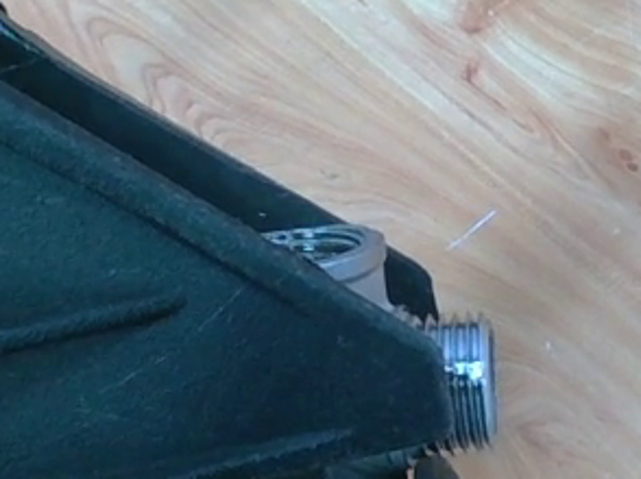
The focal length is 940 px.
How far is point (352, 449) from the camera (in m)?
0.116
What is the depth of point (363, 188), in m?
0.371
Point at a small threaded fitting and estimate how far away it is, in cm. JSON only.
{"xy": [461, 334], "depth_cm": 12.2}
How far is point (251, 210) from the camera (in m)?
0.135
